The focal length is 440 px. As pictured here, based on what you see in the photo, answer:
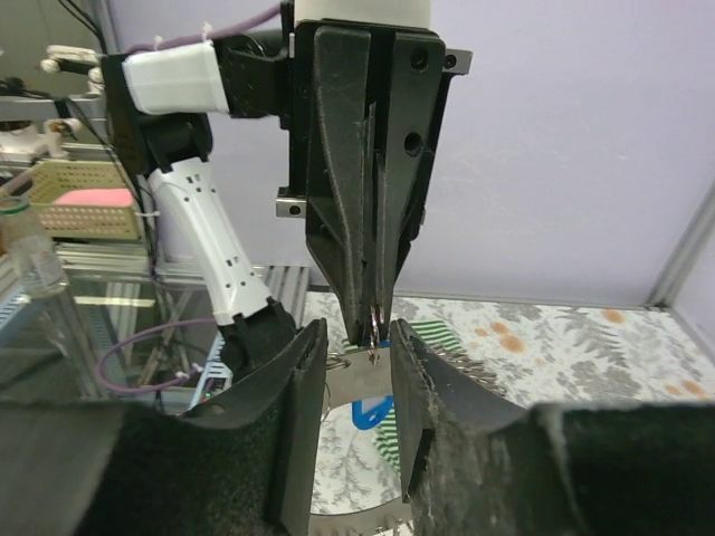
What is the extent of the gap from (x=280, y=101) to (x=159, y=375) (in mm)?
499

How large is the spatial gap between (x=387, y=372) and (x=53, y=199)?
3.759 ft

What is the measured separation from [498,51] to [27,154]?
1181 millimetres

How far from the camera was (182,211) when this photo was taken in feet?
1.613

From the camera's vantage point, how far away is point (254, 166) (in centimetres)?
75.3

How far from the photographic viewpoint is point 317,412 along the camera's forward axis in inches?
4.39

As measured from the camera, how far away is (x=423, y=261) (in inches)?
34.12

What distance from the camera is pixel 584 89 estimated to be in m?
0.678

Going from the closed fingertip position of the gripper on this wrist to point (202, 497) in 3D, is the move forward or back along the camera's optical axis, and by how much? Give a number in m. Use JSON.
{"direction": "back", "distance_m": 0.105}

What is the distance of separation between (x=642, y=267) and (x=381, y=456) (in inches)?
26.48

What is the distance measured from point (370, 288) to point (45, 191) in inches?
44.30

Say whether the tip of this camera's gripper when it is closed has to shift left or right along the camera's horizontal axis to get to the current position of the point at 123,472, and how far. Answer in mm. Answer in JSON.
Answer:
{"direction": "left", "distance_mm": 16}

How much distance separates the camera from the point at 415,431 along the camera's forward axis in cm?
8.3

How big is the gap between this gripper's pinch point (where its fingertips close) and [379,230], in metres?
0.045

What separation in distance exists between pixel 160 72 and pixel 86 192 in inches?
30.03

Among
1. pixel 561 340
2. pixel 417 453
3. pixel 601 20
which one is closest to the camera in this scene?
pixel 417 453

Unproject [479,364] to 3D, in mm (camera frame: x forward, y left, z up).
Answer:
(696, -189, -146)

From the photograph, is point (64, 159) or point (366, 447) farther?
point (64, 159)

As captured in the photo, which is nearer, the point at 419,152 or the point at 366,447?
the point at 419,152

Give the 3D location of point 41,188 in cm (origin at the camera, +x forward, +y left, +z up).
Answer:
(99.4, 73.5, 19.5)

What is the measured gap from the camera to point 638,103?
68.8cm

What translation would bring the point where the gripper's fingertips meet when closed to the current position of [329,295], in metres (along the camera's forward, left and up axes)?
(0.659, 0.059, -0.023)

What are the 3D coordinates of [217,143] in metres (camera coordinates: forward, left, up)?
(0.729, 0.241, 0.217)

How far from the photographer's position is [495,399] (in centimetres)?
8.1

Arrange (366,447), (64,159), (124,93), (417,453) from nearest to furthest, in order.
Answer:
(417,453)
(124,93)
(366,447)
(64,159)

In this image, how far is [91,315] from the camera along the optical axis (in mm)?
725

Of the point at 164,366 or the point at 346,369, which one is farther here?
the point at 164,366
